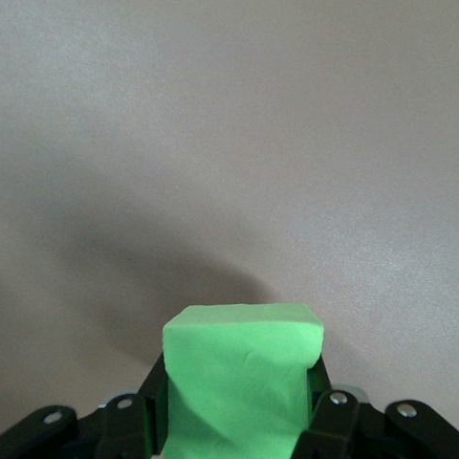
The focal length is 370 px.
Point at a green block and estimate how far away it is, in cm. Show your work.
Pixel: (239, 359)
Edge pixels: (169, 381), (306, 381)
Span in the image = 306 - 169 = 137 px
Physical span: about 5.0 cm
Depth = focal length * physical span / span in the image = 370 * 5.0 / 137 = 13.5 cm
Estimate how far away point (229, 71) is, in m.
0.242
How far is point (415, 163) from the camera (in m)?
0.242
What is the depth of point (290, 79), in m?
0.242
